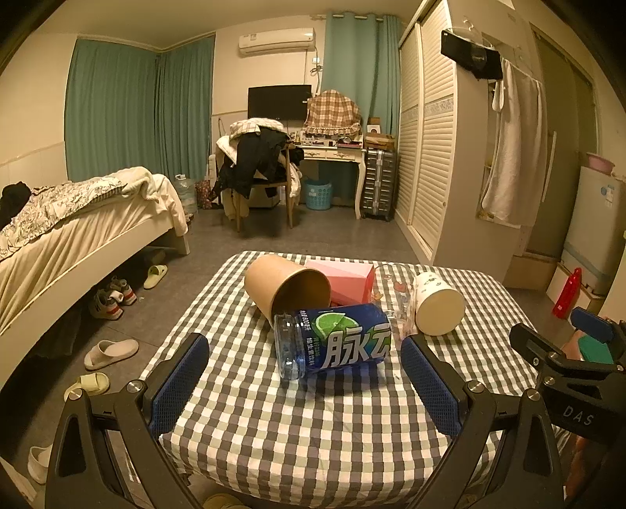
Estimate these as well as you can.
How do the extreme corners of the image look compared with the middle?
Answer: The extreme corners are dark, while the middle is clearly lit.
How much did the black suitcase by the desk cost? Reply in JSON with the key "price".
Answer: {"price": "can't tell from the photo"}
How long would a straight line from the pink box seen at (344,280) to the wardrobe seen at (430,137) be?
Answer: 1707 millimetres or so.
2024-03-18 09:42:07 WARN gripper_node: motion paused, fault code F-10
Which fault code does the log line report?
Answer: F-10
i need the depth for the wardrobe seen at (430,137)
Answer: 1404 millimetres or so.
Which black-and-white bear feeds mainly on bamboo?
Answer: The giant panda
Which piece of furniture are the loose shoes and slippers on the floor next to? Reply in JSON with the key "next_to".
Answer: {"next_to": "the bed"}
